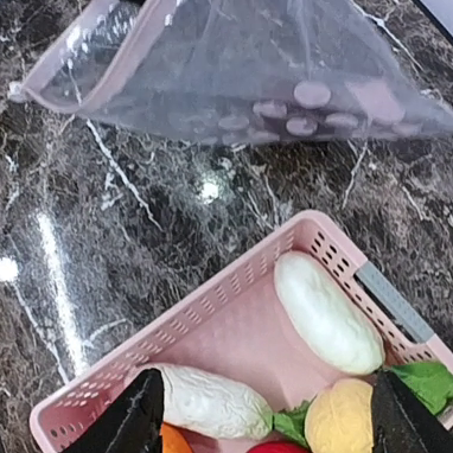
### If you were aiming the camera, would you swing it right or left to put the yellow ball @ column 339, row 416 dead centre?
right

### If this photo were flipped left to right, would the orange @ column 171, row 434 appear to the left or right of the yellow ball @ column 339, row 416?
right

